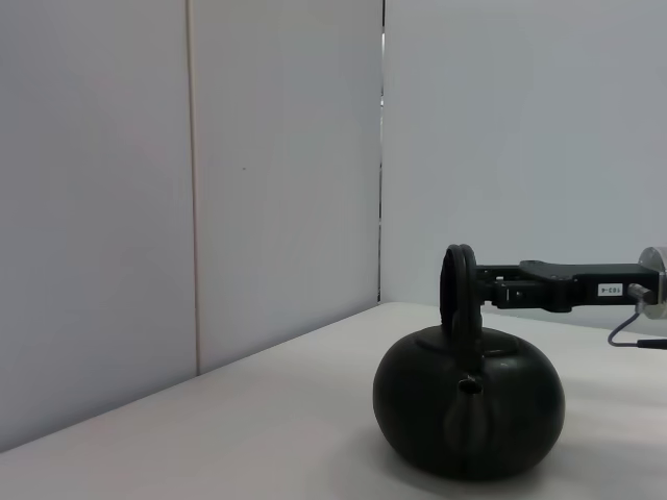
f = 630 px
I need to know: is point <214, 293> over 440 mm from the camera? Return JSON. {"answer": true}
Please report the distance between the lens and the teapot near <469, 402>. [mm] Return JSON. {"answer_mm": 407}
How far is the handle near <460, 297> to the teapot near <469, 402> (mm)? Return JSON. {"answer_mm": 68}
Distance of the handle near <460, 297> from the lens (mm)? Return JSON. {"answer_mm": 423}
